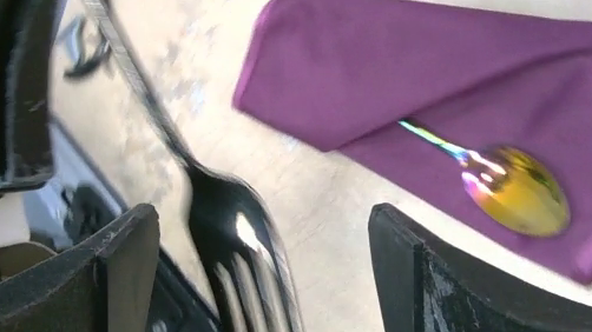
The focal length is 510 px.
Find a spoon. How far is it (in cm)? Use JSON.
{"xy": [511, 185], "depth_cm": 28.7}
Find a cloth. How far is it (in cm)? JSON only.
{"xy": [573, 91], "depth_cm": 25.9}
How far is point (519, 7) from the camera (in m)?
0.296
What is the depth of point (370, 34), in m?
0.334
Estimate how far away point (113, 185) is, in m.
0.546
